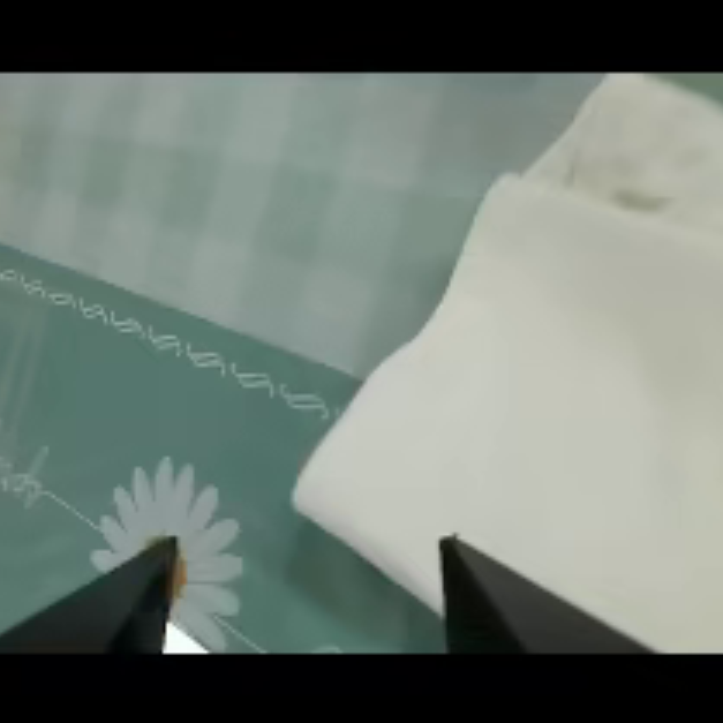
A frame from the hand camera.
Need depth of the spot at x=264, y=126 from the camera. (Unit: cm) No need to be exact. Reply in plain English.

The range from the camera to the spot at x=264, y=126 is 41 centimeters.

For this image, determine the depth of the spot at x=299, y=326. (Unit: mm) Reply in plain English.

The distance from the camera to the spot at x=299, y=326 is 379 millimeters.

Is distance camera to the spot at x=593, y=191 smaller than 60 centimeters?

yes

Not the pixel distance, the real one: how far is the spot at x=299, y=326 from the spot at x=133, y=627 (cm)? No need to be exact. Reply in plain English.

As the crow flies, the spot at x=299, y=326 to the spot at x=133, y=627 is 24 centimeters.

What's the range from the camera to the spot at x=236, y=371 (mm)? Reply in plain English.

The distance between the lens and the spot at x=236, y=371 is 401 millimeters.

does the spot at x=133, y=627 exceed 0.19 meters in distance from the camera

no

